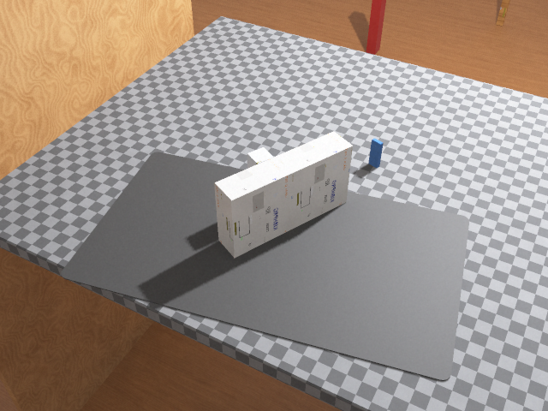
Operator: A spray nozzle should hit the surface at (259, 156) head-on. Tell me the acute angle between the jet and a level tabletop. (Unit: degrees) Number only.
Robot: 90
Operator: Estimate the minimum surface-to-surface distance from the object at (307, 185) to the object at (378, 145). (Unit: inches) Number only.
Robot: 3.8
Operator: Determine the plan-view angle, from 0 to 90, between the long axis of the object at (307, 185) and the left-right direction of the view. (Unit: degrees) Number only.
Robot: 35
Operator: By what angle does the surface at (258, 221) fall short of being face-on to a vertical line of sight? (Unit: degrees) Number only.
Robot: 90
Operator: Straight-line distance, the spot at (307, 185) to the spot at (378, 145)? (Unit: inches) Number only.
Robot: 7.4
